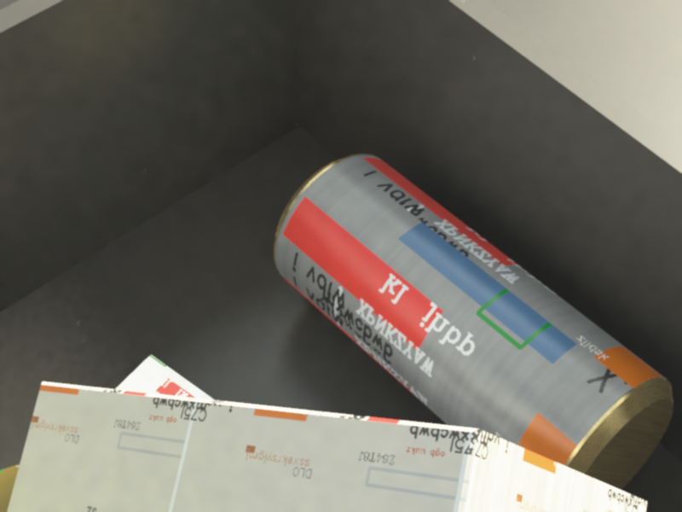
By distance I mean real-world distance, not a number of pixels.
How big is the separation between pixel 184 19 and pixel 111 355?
0.392 ft

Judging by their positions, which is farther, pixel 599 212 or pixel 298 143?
pixel 298 143

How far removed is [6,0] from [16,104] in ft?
0.60

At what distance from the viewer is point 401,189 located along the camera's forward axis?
0.40m

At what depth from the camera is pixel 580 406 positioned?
1.131 feet

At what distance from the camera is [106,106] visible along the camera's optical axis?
1.359 ft

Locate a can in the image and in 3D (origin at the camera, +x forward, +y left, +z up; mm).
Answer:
(467, 322), at (366, -38, -20)

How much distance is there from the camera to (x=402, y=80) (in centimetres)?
41.7

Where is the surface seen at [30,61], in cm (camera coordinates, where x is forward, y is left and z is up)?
(37.8, 9.5, 5.9)

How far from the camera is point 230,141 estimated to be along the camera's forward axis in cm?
47.4

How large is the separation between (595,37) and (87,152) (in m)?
0.23

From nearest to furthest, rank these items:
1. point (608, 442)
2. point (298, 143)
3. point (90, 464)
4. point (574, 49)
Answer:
point (90, 464)
point (608, 442)
point (298, 143)
point (574, 49)

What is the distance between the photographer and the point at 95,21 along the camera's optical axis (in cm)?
38.6

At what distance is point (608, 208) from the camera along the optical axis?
365mm

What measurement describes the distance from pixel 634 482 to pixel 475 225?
0.10m

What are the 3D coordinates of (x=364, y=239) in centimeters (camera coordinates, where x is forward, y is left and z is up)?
(39.0, -0.7, 0.5)

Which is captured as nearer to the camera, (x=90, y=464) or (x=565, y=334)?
(x=90, y=464)

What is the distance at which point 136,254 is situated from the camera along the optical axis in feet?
1.51
